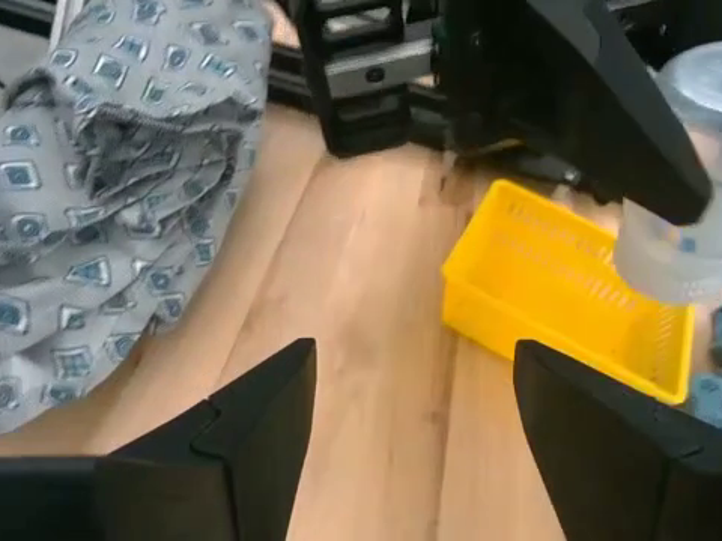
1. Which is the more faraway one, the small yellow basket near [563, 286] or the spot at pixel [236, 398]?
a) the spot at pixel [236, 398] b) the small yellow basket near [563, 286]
b
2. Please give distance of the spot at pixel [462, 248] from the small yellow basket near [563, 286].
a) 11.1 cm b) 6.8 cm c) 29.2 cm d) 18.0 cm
a
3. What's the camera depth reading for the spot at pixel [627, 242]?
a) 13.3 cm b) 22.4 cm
a
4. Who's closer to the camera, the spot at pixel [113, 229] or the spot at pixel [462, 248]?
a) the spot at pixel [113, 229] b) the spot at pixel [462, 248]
a
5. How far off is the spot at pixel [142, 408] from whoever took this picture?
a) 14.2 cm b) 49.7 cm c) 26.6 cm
c
